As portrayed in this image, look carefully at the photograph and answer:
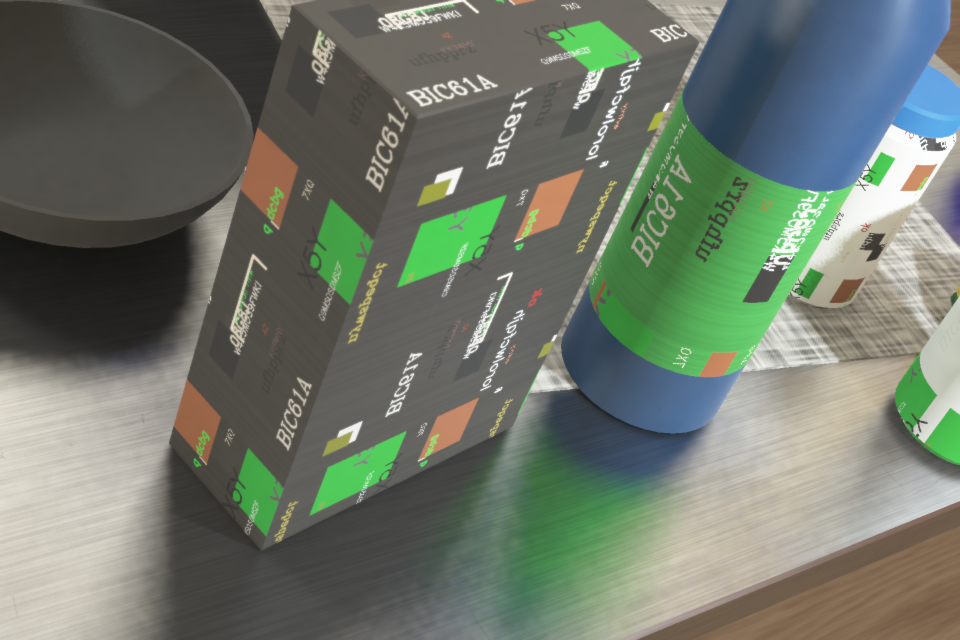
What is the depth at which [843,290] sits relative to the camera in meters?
0.858

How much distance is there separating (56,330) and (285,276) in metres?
0.167

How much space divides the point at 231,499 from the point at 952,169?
2.094ft

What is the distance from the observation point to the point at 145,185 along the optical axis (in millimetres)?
755

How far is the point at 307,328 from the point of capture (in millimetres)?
551

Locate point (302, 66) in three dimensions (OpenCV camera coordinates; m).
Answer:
(-0.060, -0.085, 0.511)

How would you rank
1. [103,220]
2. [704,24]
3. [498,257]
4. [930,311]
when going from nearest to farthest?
[498,257] < [103,220] < [930,311] < [704,24]

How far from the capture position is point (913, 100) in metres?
0.787

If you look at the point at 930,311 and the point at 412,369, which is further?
the point at 930,311

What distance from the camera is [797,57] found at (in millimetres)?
615

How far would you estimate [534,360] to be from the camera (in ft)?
2.236

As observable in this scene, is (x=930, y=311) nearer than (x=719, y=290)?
No

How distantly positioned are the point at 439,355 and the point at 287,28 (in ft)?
0.513

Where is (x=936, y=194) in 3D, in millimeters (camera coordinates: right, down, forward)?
(307, -84, 1023)

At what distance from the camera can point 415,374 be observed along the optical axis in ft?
1.985

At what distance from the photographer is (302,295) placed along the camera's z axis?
1.797ft

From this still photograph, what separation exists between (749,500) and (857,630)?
3.380ft

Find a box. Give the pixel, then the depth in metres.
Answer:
(411,238), 0.529 metres
